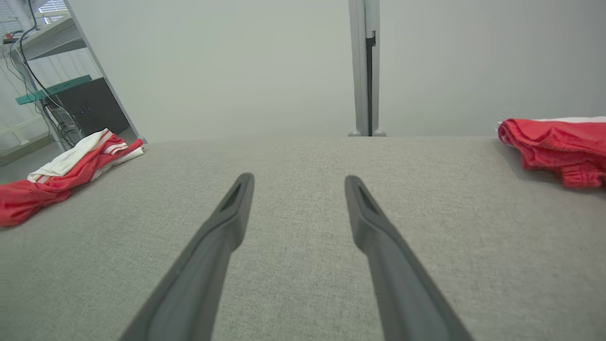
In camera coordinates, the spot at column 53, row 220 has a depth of 0.34 metres.
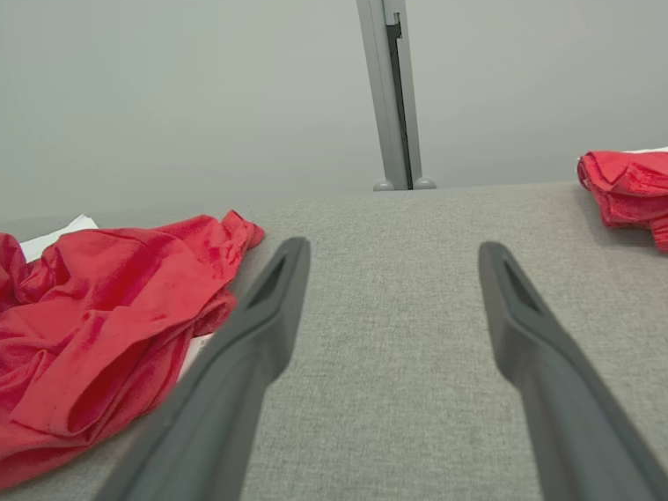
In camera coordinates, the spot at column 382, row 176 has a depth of 0.71 metres.
